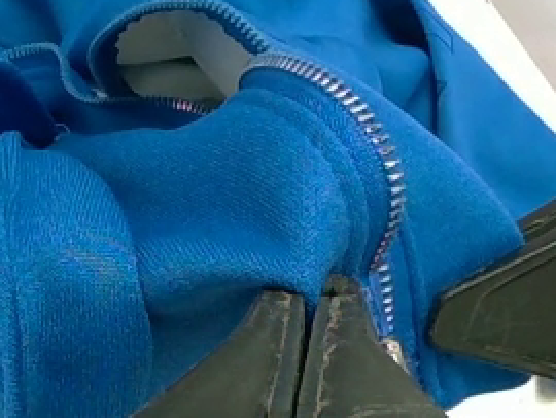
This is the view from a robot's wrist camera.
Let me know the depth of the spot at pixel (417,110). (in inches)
20.8 in

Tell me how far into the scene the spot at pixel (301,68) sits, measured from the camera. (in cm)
15.8 cm

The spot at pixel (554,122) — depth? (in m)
0.657 m

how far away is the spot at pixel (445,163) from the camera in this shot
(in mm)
172 mm

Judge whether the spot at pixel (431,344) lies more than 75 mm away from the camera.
Yep

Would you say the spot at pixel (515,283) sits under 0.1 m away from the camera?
Nope

